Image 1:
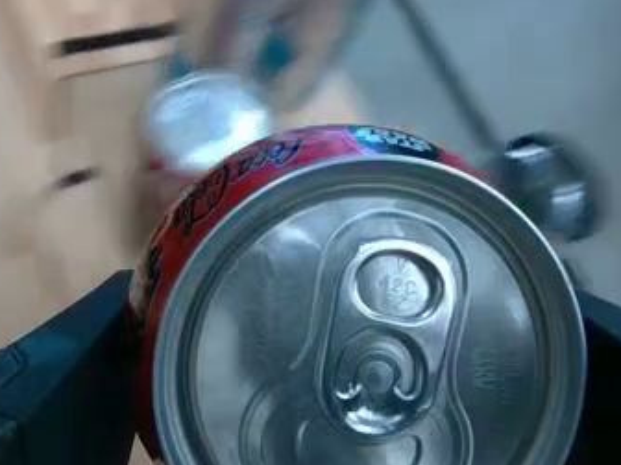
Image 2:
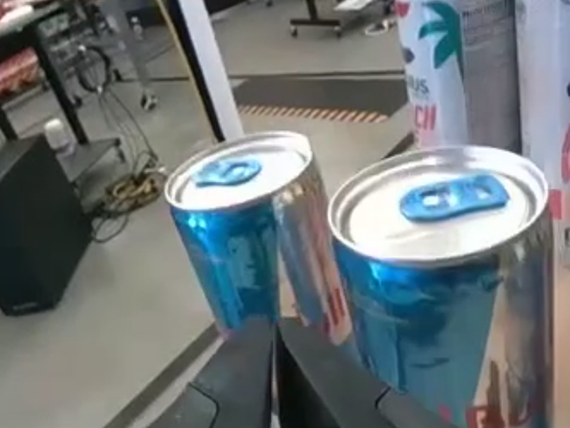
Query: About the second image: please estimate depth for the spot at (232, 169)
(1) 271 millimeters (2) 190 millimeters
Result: 2
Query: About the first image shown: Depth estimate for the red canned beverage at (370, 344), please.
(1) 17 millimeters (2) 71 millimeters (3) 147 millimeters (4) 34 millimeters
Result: 2
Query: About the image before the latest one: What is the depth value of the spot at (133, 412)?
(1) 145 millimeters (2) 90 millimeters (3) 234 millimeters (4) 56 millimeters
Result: 2
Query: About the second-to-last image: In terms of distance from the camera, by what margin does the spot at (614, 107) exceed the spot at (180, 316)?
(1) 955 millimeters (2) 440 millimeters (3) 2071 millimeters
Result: 3
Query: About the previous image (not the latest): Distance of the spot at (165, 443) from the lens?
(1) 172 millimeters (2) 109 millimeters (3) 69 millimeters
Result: 3
